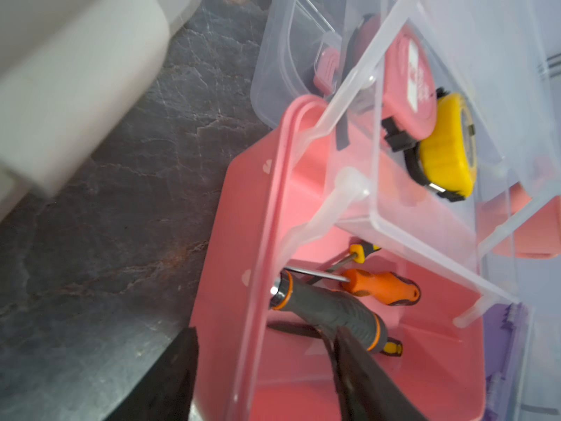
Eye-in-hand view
sideways alignment to the pink toolbox at (241, 373) ... Left: 0.6 cm
